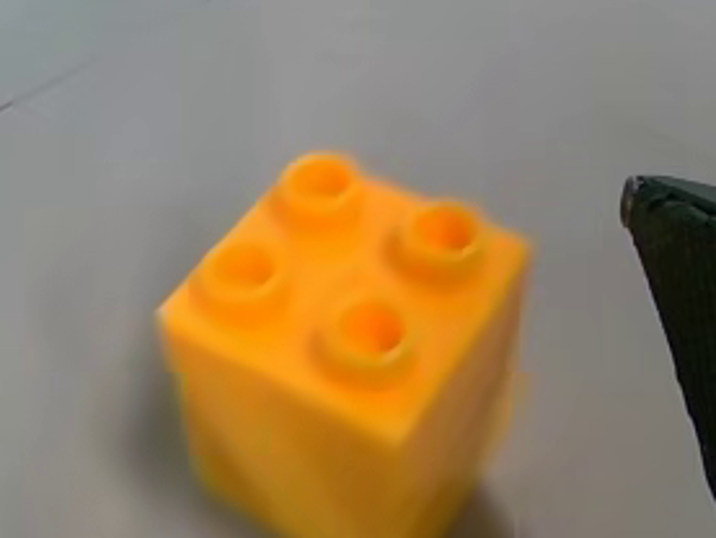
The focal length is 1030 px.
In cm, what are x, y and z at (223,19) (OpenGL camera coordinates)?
(-2.8, 5.3, -21.1)

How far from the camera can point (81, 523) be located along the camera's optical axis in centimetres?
13.0

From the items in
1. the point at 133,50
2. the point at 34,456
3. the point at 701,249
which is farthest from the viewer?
the point at 133,50

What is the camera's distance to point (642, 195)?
0.110 metres

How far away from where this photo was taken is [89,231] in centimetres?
16.5

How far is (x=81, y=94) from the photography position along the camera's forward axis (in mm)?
195

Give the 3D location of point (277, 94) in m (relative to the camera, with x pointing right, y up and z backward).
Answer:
(-0.015, 0.033, -0.192)

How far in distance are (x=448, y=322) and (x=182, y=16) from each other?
0.129 meters

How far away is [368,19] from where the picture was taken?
20.9 centimetres

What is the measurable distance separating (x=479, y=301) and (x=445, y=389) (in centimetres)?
1.0

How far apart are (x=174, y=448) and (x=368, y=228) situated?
4.3 centimetres

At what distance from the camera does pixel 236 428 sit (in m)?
0.116

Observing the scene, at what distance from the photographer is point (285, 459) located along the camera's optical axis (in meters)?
0.114

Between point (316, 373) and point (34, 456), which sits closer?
point (316, 373)

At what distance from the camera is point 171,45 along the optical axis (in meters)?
0.206

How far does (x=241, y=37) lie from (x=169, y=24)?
1.7cm

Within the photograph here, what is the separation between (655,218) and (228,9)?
132mm

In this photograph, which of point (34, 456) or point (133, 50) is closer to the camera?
point (34, 456)

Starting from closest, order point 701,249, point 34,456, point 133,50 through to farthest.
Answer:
1. point 701,249
2. point 34,456
3. point 133,50

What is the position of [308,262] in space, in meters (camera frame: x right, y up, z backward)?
(-0.006, 0.001, -0.114)

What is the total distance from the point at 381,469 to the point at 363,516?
0.037 ft

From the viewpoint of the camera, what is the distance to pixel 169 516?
131 millimetres
